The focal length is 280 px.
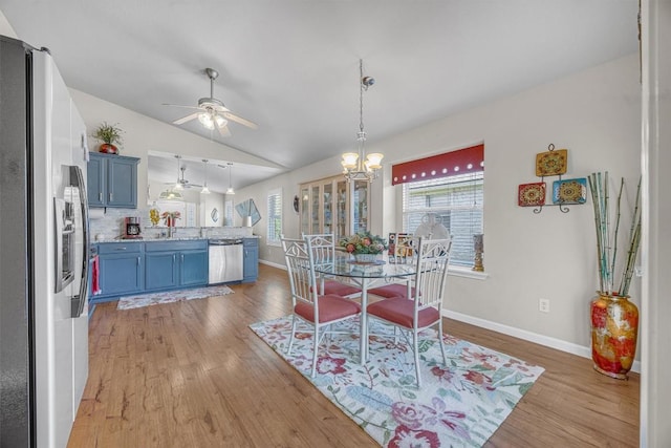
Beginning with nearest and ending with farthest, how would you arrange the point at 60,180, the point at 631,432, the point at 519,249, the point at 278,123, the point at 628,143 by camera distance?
the point at 60,180
the point at 631,432
the point at 628,143
the point at 519,249
the point at 278,123

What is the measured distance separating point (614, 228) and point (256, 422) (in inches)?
116

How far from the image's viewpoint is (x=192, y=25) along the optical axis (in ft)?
8.38

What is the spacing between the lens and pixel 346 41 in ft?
7.85

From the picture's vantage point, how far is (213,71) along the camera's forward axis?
3203 mm

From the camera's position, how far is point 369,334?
2.71m

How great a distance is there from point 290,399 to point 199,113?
9.29 feet

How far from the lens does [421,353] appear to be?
8.02ft

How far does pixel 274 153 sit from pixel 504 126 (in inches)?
160

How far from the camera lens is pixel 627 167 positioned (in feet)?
7.04

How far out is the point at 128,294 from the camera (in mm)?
4129

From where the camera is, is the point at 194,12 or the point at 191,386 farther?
the point at 194,12

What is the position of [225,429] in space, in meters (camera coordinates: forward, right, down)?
(1.56, -0.62, 1.16)

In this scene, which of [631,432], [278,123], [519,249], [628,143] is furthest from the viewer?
[278,123]

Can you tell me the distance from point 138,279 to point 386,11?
4665mm

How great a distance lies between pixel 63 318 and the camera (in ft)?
4.02

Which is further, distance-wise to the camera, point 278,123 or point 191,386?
point 278,123

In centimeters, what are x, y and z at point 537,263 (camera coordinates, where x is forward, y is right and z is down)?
(261, 190, 38)

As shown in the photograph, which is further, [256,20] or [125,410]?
[256,20]

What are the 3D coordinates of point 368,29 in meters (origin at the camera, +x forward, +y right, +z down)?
(2.24, 0.27, -1.57)

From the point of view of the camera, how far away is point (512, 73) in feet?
8.09

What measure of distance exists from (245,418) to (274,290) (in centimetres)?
314

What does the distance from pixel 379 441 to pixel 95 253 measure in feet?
12.9
